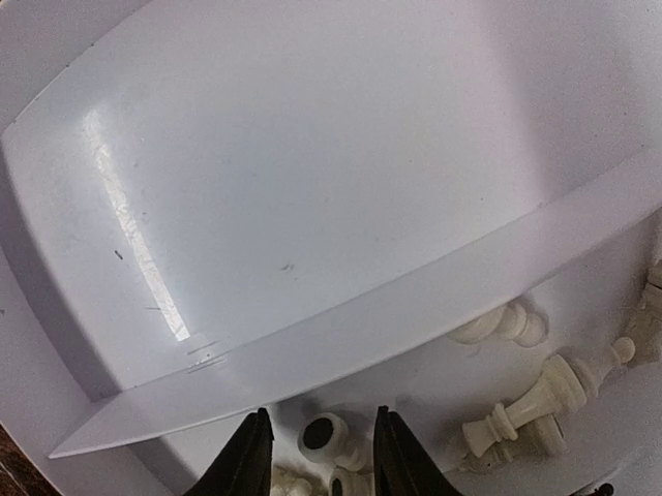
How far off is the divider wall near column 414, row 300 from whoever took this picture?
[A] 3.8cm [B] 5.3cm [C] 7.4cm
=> C
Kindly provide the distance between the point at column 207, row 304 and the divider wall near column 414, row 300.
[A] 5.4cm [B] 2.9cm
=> A
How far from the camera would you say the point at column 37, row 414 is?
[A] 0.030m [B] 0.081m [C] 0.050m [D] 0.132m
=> B
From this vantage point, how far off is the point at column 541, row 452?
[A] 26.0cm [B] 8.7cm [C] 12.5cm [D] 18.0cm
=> B
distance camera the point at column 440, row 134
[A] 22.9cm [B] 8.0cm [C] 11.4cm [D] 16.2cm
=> B
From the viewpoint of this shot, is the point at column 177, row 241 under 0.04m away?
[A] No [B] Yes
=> A
